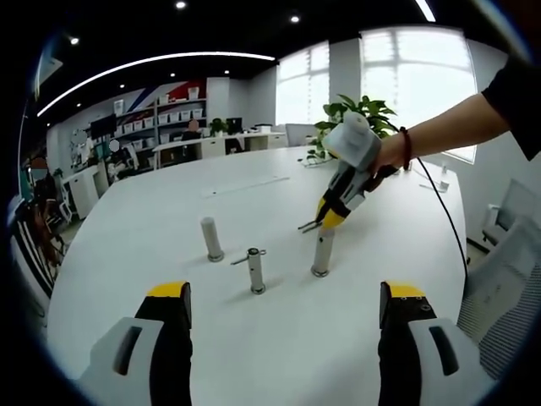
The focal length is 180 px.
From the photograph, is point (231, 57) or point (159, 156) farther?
point (231, 57)

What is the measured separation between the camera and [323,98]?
2.898 meters

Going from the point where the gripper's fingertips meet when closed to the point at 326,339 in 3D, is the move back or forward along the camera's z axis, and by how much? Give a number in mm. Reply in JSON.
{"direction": "forward", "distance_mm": 24}

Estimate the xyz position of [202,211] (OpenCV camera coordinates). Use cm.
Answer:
(-18.3, 1.2, 38.6)

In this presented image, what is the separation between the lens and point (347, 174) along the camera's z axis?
0.290m

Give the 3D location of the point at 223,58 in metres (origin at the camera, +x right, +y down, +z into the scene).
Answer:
(-1.629, -4.125, 3.563)

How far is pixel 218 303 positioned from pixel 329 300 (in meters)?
0.131

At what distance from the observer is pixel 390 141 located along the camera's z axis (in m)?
0.225

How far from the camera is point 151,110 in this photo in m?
3.530

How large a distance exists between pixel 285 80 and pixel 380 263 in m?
4.687

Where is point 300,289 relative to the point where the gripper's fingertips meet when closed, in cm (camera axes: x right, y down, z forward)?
(2.0, 4.5, 8.8)

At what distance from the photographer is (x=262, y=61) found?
3.837m

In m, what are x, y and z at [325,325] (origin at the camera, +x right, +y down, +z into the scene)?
(0.047, 0.127, 0.156)

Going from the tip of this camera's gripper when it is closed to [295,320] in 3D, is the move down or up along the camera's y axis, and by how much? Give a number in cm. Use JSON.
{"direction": "down", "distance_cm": 6.4}

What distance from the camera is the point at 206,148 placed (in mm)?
2642

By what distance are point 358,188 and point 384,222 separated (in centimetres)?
14.9

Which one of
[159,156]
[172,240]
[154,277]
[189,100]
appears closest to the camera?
[154,277]

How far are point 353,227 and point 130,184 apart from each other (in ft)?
2.888

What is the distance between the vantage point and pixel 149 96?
11.225ft

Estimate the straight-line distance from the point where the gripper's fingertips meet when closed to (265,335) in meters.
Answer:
0.081

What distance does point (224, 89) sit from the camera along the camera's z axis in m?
4.532

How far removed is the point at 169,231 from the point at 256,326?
259mm

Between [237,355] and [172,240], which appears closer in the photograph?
[237,355]

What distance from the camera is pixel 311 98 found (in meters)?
3.146

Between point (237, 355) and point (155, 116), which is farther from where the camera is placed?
point (155, 116)

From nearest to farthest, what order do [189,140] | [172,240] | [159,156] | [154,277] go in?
[154,277] < [172,240] < [189,140] < [159,156]

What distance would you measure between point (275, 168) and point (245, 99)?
5.688 meters
